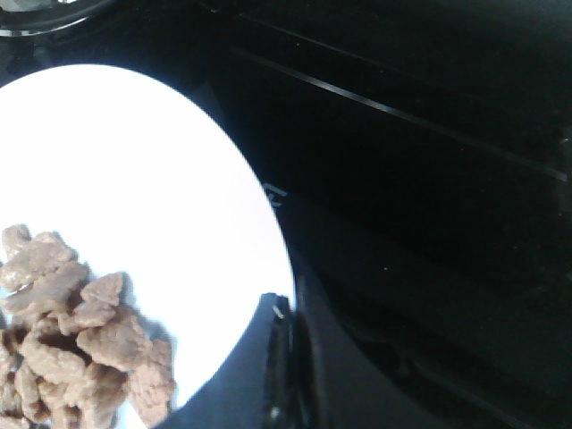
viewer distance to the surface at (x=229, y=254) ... 128mm
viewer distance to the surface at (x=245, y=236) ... 123mm
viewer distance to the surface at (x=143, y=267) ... 149mm
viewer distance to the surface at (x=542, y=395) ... 166mm
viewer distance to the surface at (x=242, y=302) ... 126mm
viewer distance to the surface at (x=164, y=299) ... 145mm
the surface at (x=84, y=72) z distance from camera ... 133mm
